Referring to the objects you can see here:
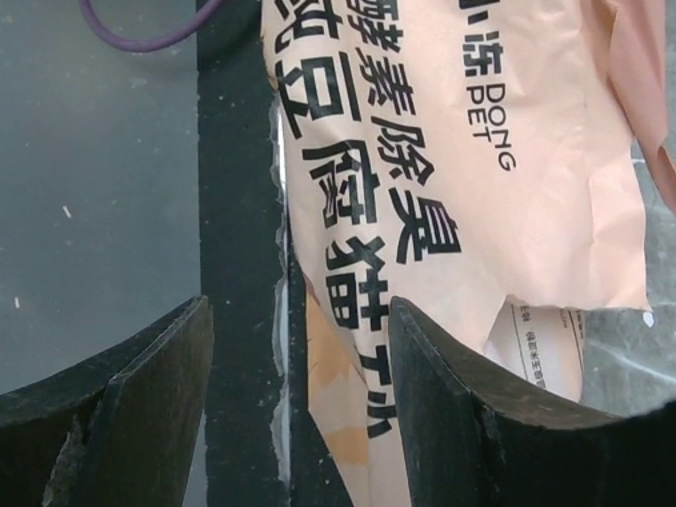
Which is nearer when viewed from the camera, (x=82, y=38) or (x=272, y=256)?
(x=272, y=256)

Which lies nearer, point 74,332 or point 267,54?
point 267,54

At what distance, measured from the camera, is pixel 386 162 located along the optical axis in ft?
0.551

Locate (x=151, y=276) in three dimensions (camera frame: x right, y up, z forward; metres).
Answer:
(-0.118, -0.015, 0.325)

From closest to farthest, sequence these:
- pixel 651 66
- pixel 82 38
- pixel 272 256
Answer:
pixel 651 66 → pixel 272 256 → pixel 82 38

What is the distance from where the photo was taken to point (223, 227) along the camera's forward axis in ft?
1.040

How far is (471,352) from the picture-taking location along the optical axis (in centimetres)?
10.3

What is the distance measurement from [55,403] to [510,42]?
0.176 meters

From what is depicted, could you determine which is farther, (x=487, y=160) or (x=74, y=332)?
(x=74, y=332)

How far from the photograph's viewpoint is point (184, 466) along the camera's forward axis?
122 mm

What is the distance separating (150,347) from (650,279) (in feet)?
0.897

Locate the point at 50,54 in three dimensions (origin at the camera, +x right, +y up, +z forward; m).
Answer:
(-0.192, 0.133, 0.337)

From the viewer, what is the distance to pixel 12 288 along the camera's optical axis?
0.342m

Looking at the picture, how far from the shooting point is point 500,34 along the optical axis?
0.600 feet

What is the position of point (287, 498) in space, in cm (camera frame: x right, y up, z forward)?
(-3.0, -14.6, 31.2)

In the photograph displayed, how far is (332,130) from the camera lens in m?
0.163

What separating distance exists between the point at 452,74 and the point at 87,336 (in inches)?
10.92

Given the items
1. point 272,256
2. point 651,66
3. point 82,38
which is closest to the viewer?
point 651,66

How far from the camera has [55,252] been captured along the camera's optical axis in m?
0.337

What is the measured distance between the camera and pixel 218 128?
0.317 metres

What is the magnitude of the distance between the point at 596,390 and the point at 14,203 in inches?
14.89

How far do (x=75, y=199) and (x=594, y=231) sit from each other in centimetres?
30.1

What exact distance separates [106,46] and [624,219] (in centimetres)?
31.4
